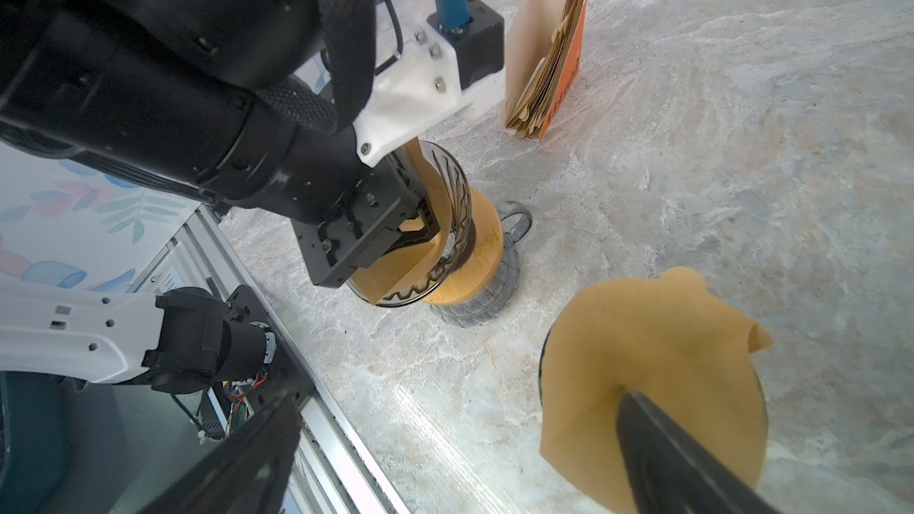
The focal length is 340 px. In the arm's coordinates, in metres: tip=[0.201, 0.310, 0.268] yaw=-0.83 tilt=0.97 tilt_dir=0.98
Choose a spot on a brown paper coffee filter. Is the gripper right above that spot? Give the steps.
Brown paper coffee filter: at (644, 336)
Going straight down, the gripper lands at: (550, 400)
Error right in the image ~ 0.064 m
Error up in the image ~ 0.027 m
Image right, in the arm's axes = (cos(yaw), sin(yaw)) = (cos(-0.83), sin(-0.83)) = (0.675, -0.738)
Image up, in the arm's axes = (-sin(yaw), cos(yaw)) = (0.738, 0.675)
Move = error right * image right + error up * image up = 0.064 * (0.675, -0.738) + 0.027 * (0.738, 0.675) = (0.063, -0.029) m
New position = tip + move = (0.201, 0.310) + (0.063, -0.029) = (0.264, 0.281) m
Distance to move = sqrt(0.063**2 + (-0.029)**2) = 0.069 m
Lined up (within 0.02 m)? 0.069 >= 0.02, so no
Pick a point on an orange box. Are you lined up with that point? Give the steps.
Orange box: at (543, 41)
Going straight down, the gripper lands at: (550, 400)
Error right in the image ~ 0.043 m (as if seen from straight overhead; perspective puts the point's pixel left of the landing spot)
Error up in the image ~ 0.347 m
Image right, in the arm's axes = (cos(yaw), sin(yaw)) = (cos(-0.83), sin(-0.83)) = (0.675, -0.738)
Image up, in the arm's axes = (-sin(yaw), cos(yaw)) = (0.738, 0.675)
Move = error right * image right + error up * image up = 0.043 * (0.675, -0.738) + 0.347 * (0.738, 0.675) = (0.285, 0.202) m
New position = tip + move = (0.201, 0.310) + (0.285, 0.202) = (0.486, 0.512) m
Distance to move = sqrt(0.285**2 + 0.202**2) = 0.349 m
Lined up (within 0.02 m)? 0.349 >= 0.02, so no
